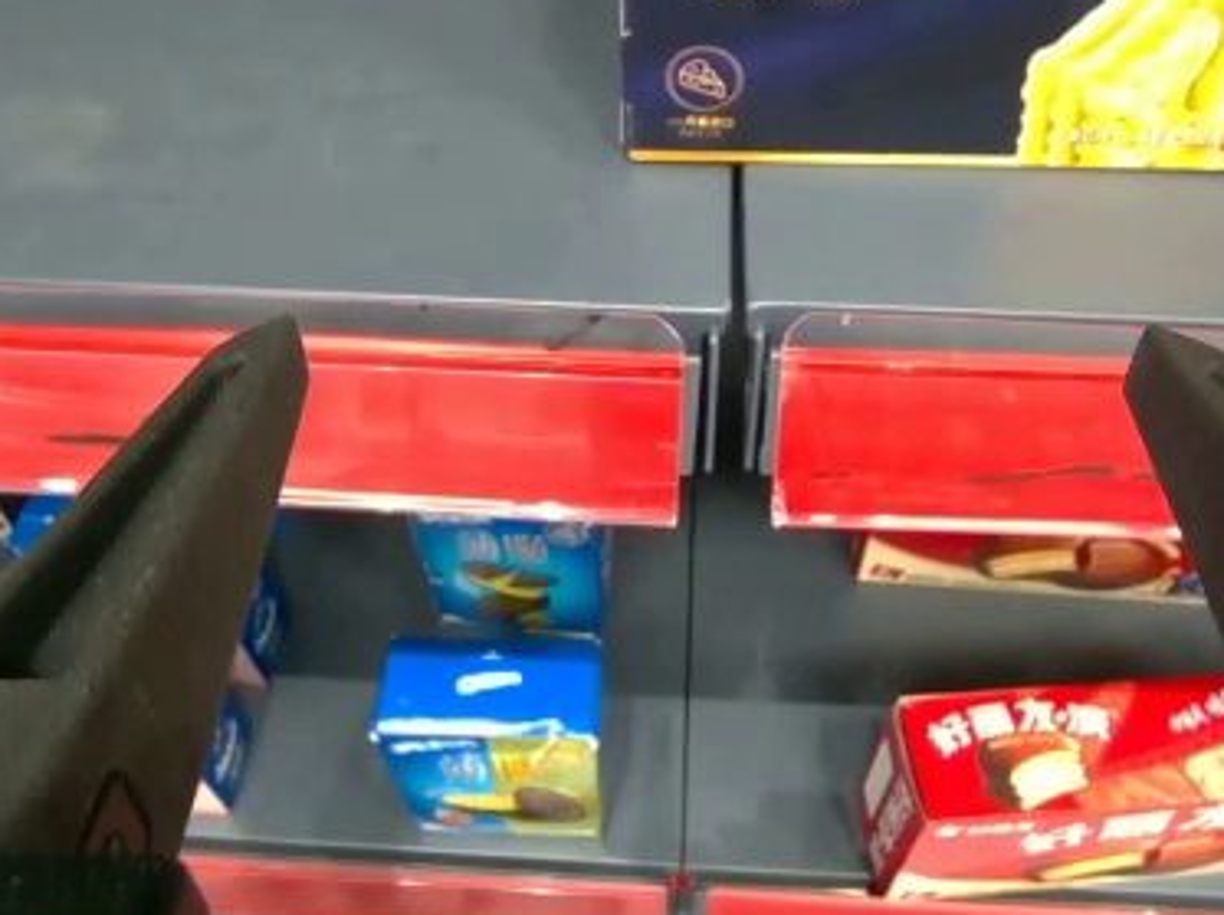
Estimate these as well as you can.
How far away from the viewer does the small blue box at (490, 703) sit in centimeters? 46.2
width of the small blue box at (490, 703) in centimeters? 9.7
